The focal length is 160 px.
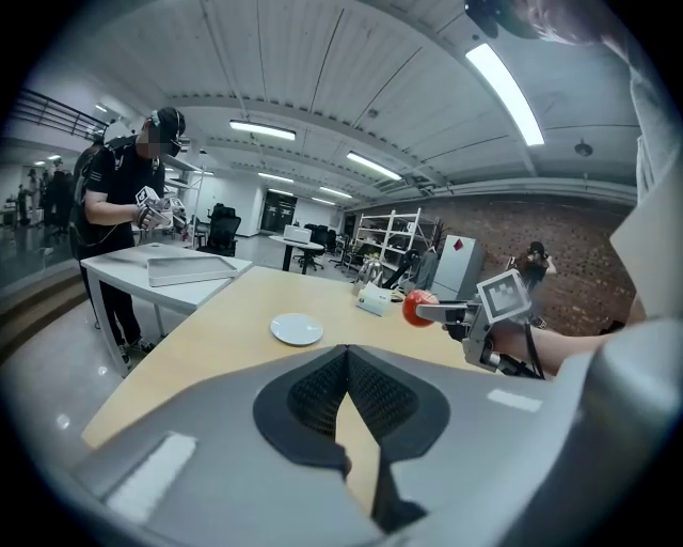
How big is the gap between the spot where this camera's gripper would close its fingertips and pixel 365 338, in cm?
42.6

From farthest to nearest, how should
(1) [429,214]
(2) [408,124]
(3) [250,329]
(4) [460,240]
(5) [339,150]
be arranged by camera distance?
(1) [429,214] → (5) [339,150] → (4) [460,240] → (2) [408,124] → (3) [250,329]

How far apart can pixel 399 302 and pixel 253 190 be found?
243.41 inches

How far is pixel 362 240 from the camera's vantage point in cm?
492.7

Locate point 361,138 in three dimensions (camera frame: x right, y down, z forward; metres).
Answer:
(0.280, -2.182, 2.243)

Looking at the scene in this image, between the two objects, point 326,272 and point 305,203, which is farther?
point 305,203

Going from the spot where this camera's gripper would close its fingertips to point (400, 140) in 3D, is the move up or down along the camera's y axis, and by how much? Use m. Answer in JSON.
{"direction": "up", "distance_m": 2.219}

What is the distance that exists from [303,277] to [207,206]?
21.051 feet

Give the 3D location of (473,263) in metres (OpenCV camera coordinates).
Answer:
(2.005, -0.093, 2.119)

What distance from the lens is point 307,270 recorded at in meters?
3.881

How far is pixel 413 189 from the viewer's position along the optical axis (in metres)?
3.670

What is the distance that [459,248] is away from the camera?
2204mm

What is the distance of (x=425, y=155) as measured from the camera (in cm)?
240.2

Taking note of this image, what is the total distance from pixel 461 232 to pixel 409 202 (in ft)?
6.550

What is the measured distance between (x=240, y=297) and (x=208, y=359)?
0.989 feet

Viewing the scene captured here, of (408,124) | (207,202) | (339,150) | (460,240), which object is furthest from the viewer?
(207,202)

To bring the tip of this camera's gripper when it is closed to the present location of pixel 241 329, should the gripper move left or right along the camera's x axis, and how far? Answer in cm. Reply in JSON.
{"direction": "left", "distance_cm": 28.4}

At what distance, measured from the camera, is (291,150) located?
11.063ft

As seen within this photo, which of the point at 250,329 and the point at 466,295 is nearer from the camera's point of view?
the point at 250,329

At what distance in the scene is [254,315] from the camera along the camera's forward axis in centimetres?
45.4

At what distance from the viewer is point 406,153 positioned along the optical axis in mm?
2531

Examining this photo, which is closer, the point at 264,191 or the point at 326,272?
the point at 326,272

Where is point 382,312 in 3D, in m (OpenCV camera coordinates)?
(0.165, 0.187, 0.673)

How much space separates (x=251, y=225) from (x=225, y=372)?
621.5 cm

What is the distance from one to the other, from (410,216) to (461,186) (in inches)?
47.90

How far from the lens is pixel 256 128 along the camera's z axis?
1.934 m

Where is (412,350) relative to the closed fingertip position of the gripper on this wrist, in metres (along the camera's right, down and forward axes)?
(0.213, 0.212, 0.359)
